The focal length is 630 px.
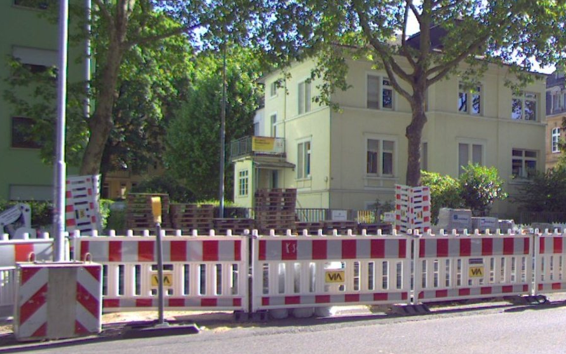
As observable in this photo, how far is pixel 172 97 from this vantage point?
67.2 meters

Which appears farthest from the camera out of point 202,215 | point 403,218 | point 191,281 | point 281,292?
point 403,218

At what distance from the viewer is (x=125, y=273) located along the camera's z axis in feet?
61.1

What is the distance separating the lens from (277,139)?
38.8 meters

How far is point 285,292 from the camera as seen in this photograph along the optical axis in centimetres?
812

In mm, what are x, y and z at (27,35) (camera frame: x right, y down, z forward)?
(-10367, -5589, 28436)

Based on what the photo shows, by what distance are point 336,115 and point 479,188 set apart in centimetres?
860

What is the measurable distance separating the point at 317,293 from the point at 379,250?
998mm

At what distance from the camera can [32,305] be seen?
23.4 feet

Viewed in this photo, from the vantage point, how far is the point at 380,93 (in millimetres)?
34820

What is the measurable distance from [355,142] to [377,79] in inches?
146

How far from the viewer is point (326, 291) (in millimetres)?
8224

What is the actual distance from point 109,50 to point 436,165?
19.7m

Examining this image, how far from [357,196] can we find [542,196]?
10.2m

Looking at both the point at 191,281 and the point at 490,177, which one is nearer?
the point at 191,281

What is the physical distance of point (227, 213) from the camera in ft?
69.3

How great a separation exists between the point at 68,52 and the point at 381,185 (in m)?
16.4

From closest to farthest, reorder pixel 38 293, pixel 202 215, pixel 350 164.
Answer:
pixel 38 293 → pixel 202 215 → pixel 350 164

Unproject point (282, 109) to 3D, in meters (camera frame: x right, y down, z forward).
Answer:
(0.07, -3.99, 39.27)

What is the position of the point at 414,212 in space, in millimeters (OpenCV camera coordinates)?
(5216, 1350, 24247)

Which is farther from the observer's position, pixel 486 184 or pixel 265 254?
pixel 486 184

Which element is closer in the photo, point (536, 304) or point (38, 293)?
point (38, 293)

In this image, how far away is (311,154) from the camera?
35100mm
